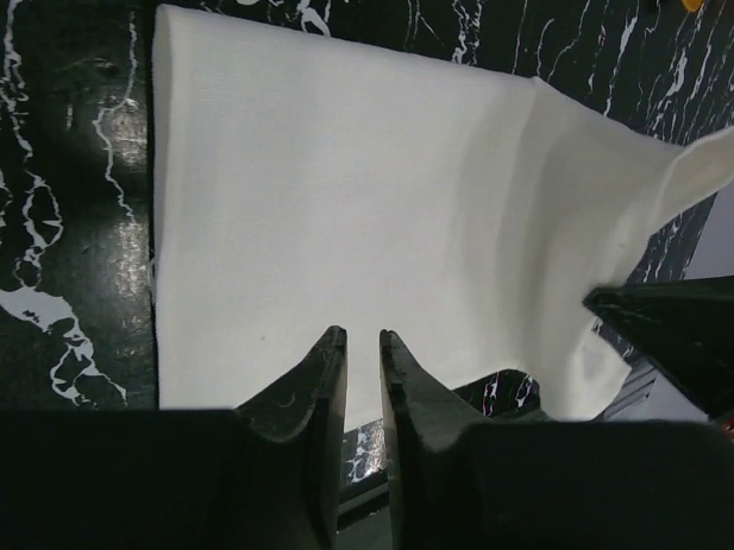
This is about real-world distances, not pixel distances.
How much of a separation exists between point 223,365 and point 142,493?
22.3cm

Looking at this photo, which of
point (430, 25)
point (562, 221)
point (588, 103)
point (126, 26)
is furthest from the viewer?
point (588, 103)

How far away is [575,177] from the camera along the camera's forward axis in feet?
0.94

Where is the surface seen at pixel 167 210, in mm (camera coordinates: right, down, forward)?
(-86, -28, 199)

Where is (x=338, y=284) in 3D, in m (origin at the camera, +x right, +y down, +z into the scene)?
(-0.017, 0.006, 0.272)

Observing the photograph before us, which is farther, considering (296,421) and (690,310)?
(690,310)

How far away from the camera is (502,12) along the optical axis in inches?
10.89

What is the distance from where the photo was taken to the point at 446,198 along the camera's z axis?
30.3 centimetres

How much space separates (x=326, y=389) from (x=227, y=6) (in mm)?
167

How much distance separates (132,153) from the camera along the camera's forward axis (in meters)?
0.18

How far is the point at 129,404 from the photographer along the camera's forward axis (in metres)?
0.22

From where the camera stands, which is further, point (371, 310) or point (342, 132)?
point (371, 310)

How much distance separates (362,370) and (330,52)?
0.19 meters

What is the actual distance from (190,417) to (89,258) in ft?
0.60

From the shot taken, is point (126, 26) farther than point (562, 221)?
No

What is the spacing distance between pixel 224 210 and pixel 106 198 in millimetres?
49

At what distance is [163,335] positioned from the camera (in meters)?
0.22

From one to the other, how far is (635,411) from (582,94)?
2.092ft

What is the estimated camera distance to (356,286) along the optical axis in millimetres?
281

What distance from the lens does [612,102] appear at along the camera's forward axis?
0.39 meters

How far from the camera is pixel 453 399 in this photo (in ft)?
0.29

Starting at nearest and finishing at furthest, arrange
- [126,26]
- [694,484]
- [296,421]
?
[694,484] < [296,421] < [126,26]

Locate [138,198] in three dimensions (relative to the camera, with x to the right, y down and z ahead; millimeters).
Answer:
(-94, -31, 190)
